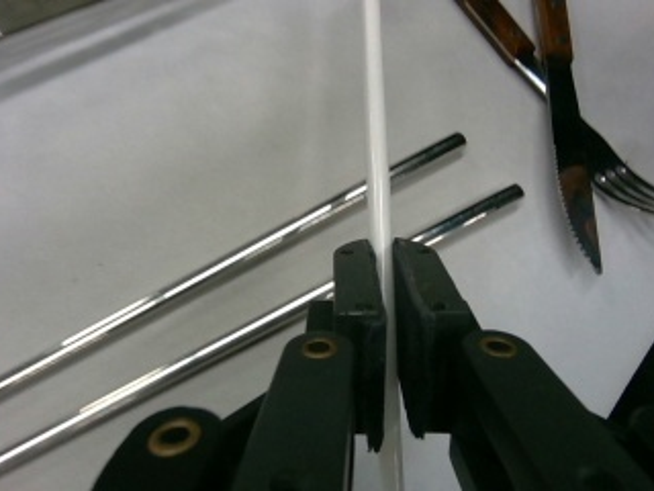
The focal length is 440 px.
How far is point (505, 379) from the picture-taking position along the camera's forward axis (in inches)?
2.39

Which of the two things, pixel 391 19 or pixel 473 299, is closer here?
pixel 473 299

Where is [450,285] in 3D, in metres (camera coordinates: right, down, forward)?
(0.024, 0.008, 0.084)

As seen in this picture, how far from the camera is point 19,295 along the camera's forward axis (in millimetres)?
133

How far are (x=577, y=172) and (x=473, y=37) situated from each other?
0.088 m

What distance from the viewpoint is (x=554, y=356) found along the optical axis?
0.145 metres

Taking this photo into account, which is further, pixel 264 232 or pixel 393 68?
pixel 393 68

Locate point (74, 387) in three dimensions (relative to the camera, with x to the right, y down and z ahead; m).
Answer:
(-0.069, 0.039, 0.124)

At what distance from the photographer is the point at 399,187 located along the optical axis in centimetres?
16.7

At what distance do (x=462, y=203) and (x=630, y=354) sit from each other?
78mm

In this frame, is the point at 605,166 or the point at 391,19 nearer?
the point at 605,166

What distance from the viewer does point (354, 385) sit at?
0.067 m

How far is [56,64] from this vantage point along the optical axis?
0.562 feet

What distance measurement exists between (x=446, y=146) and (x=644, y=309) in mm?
95

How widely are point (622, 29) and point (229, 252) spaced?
24.1 centimetres

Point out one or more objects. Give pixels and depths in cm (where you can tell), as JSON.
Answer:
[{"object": "white chopstick", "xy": [377, 154]}, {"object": "knife", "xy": [567, 131], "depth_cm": 18.0}]

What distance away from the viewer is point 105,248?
14.2cm

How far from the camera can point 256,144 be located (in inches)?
6.59
